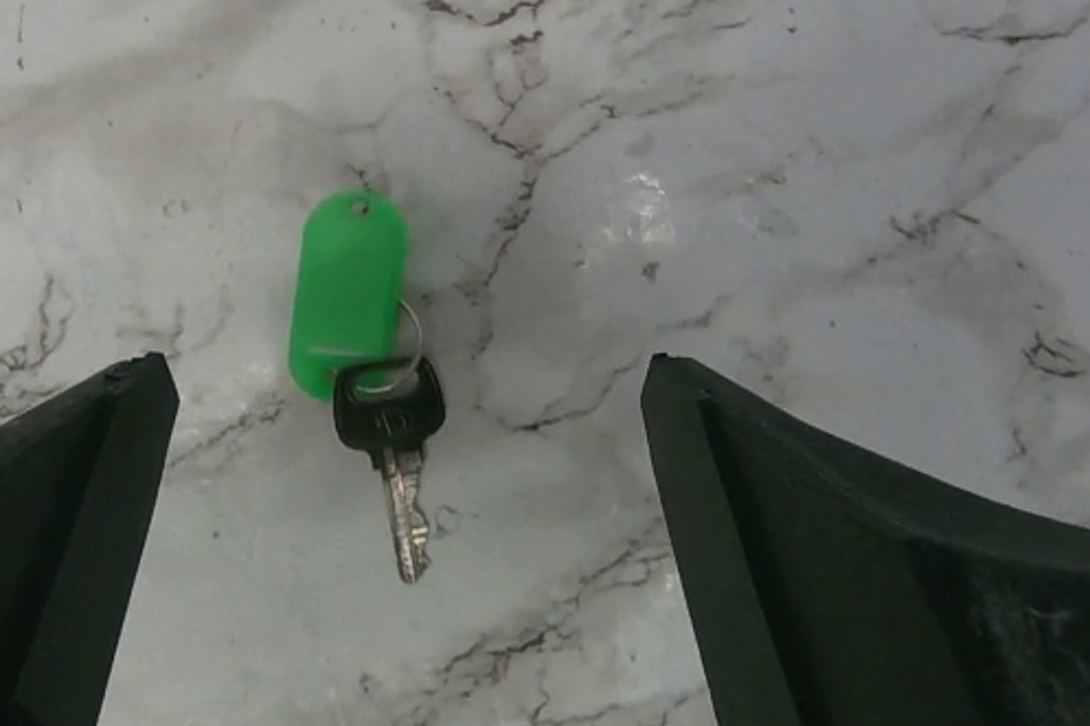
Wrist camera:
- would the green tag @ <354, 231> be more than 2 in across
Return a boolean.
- false
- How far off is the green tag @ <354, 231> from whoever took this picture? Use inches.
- roughly 7.1 in
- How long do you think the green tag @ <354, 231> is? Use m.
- roughly 0.039 m
